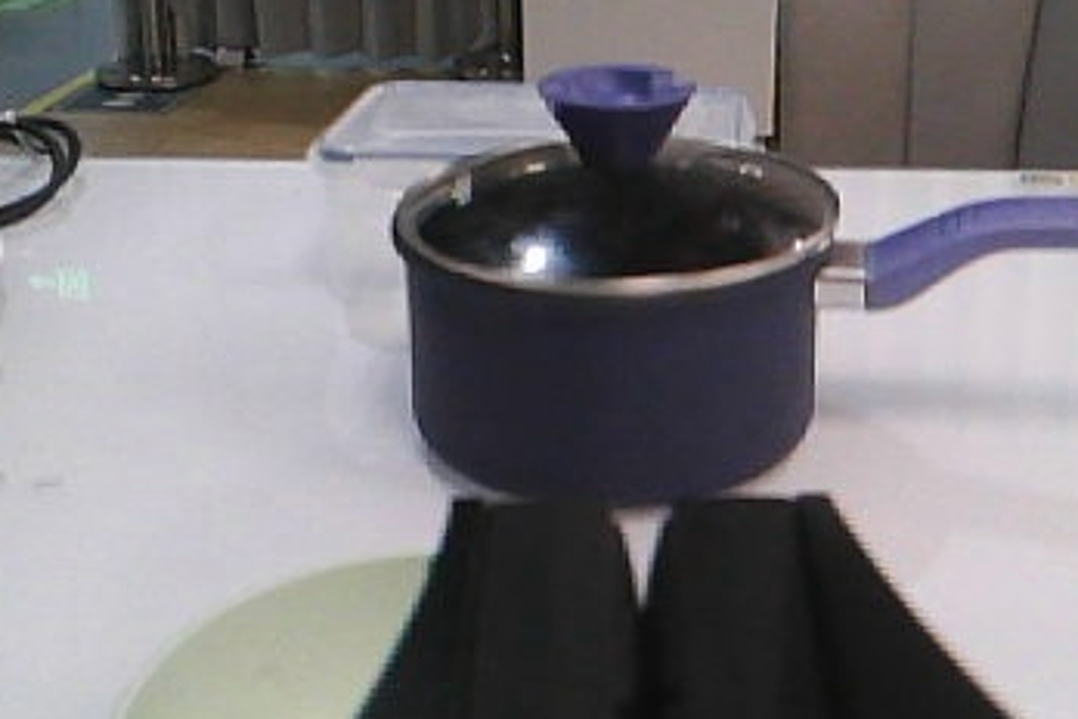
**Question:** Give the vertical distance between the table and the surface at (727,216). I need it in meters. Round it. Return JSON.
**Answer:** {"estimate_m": 0.09}

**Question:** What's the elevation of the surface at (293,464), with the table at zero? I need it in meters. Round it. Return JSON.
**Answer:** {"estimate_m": 0.00}

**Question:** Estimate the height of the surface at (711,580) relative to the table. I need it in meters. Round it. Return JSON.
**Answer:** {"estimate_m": 0.23}

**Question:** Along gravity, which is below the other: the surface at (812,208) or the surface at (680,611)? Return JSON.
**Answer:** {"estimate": "surface at (812,208)"}

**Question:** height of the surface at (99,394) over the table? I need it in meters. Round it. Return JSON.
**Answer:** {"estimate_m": 0.00}

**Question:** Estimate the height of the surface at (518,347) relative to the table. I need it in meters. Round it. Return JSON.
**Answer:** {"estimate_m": 0.06}

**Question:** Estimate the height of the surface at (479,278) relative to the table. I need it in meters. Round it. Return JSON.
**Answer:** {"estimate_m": 0.09}

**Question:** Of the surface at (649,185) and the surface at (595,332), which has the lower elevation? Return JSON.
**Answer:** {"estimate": "surface at (595,332)"}

